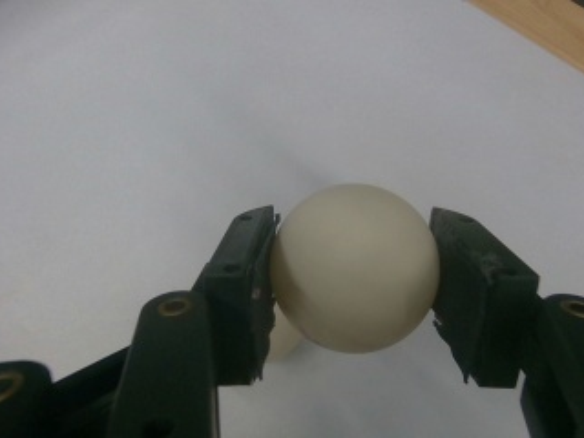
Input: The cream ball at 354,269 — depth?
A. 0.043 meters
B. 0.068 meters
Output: B.
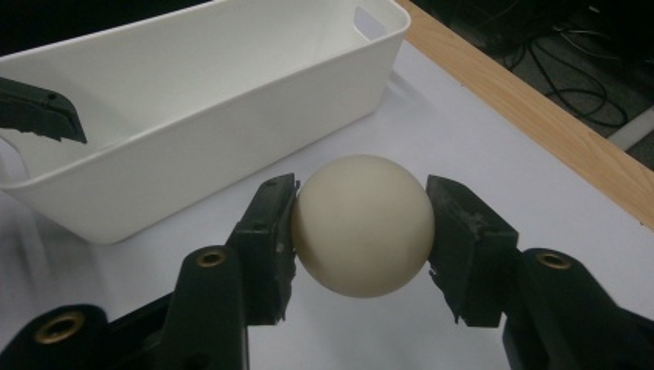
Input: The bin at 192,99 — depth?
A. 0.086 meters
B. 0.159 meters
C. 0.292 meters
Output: C.
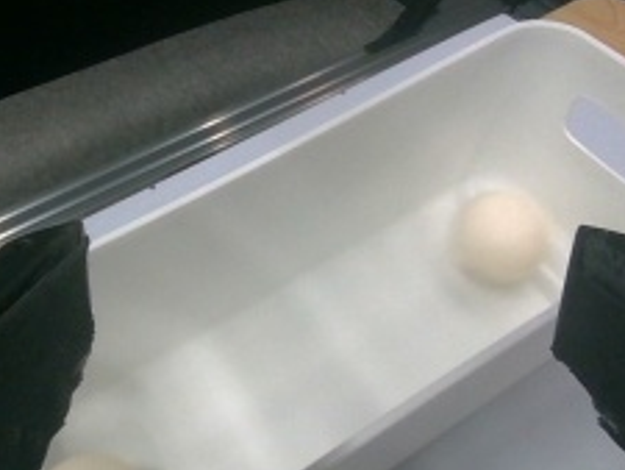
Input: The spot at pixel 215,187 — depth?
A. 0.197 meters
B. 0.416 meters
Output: A.
